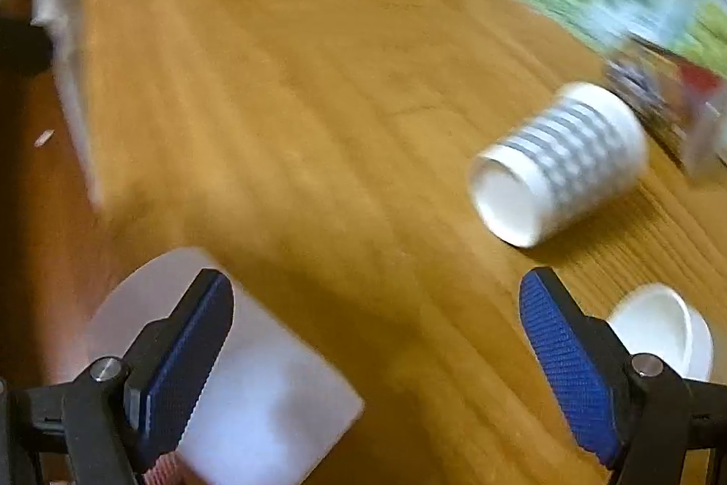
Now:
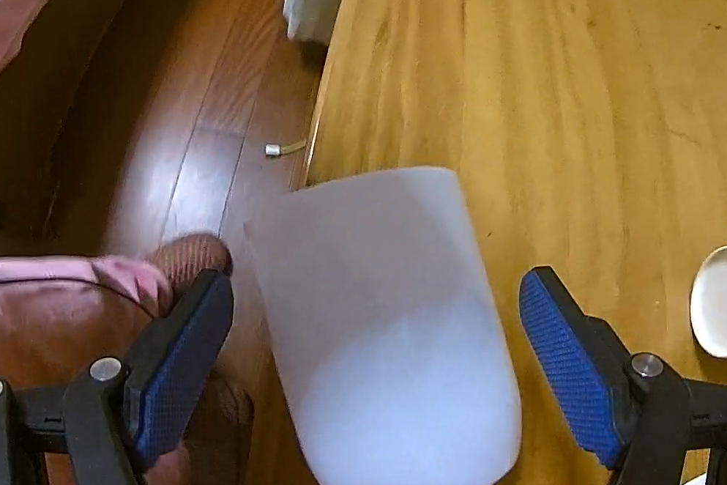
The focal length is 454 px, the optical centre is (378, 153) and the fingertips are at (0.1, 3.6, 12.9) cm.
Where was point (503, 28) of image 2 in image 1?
[220, 131]
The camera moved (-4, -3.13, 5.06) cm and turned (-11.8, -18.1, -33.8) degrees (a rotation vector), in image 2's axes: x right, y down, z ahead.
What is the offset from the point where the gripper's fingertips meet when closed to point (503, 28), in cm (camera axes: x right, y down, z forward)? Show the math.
Match in image 1: (220, 131)
Lens distortion: too large to triangulate
Depth ≈ 22.1 cm
Right of the camera ≈ 6.4 cm
Down from the camera ≈ -6.4 cm
From the fingertips = (right, down, depth) − fingertips = (6.4, -6.4, 22.1) − (0.1, 3.6, 12.9) = (6.3, -10.0, 9.2) cm
Is that point where the fingertips would close? no
